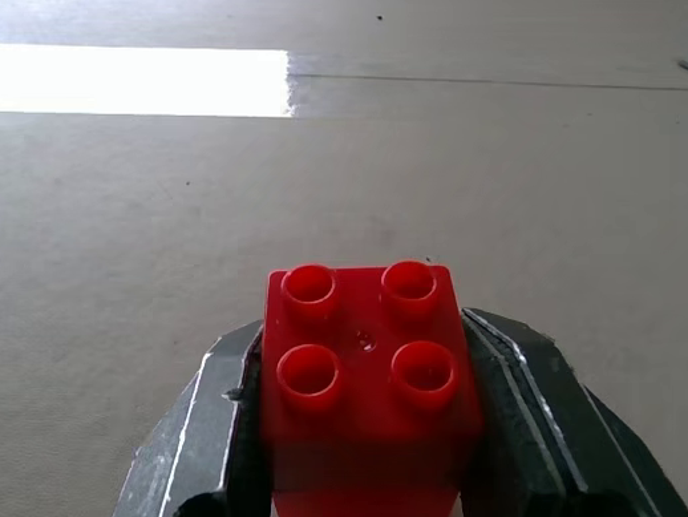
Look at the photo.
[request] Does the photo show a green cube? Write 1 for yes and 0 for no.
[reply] 0
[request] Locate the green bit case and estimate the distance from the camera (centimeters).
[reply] This photo doesn't show any green bit case.
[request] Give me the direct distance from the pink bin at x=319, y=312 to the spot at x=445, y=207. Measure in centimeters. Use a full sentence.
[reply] I don't see the pink bin anywhere in the frame.
